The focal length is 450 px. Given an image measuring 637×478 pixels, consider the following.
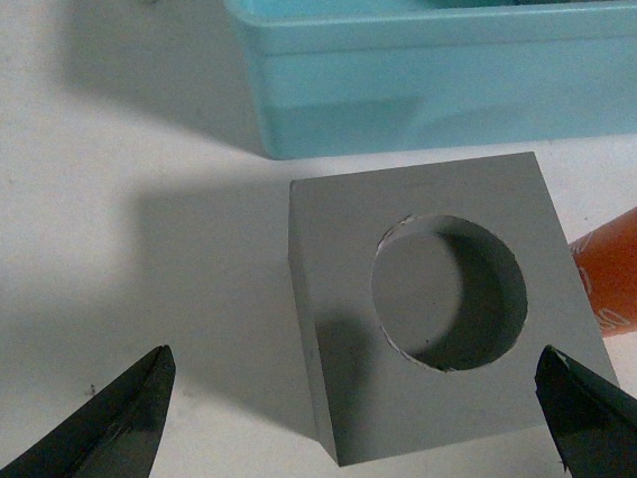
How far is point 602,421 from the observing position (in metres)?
0.080

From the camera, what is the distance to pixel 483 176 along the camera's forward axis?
159mm

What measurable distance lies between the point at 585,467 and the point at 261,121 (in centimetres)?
17.9

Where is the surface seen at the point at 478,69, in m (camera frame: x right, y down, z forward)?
(0.064, -0.068, 0.184)

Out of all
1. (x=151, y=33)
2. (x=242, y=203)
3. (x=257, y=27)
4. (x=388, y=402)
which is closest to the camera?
(x=388, y=402)

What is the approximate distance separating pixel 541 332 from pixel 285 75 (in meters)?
0.128

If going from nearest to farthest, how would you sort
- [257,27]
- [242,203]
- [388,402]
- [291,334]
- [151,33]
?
[388,402] < [257,27] < [291,334] < [242,203] < [151,33]

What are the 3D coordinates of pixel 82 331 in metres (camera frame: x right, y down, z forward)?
(-0.113, 0.044, 0.208)

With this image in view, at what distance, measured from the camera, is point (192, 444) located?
19.3 centimetres

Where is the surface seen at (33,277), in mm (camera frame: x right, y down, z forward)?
(-141, 19, 215)

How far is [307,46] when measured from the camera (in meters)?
0.159

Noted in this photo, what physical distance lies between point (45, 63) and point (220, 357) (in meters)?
0.202

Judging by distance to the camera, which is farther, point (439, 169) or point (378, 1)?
point (378, 1)

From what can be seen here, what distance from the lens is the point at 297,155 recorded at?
242mm

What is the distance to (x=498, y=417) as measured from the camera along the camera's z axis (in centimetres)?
12.9

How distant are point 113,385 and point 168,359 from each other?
0.051 feet

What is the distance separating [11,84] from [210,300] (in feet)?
0.571

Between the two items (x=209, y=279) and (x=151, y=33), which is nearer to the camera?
(x=209, y=279)

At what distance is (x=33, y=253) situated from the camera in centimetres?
21.9

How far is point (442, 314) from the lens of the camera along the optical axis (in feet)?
0.499

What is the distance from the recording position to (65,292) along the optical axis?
214mm

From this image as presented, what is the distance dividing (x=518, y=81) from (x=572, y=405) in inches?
5.99

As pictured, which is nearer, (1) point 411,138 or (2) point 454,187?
(2) point 454,187
